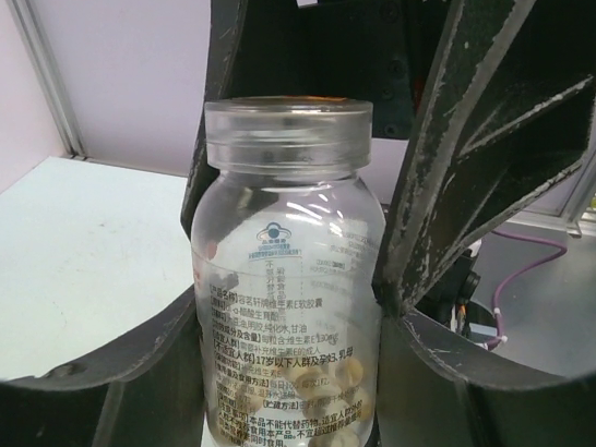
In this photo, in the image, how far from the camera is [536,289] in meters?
0.653

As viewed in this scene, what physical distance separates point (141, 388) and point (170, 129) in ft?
2.749

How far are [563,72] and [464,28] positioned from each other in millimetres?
40

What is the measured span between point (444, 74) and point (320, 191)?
39mm

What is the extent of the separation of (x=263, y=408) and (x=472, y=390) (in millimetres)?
62

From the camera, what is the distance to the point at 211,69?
0.145m

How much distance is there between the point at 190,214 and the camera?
144 mm

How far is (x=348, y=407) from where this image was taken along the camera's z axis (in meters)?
0.112

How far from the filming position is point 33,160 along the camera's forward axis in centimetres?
85.2

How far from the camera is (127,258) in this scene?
68.3 centimetres

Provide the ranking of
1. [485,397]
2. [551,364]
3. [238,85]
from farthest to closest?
1. [551,364]
2. [238,85]
3. [485,397]

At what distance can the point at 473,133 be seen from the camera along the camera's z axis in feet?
0.356

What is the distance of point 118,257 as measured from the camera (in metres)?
0.685

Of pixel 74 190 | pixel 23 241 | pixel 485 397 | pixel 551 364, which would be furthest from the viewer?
pixel 74 190

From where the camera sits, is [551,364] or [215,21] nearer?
[215,21]

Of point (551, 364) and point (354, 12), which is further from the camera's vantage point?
point (551, 364)

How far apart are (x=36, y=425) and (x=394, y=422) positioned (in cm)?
8.3

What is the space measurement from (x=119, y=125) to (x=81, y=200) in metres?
0.177

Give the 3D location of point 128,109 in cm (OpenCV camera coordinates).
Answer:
(-33.5, -22.5, 84.6)

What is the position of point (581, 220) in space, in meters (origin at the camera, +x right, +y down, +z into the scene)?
(0.532, -0.005, 0.793)

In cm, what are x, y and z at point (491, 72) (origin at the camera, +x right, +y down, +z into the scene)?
(4.6, -3.6, 10.3)

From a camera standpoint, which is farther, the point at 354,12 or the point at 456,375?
the point at 354,12

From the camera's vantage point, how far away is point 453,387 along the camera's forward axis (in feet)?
0.219
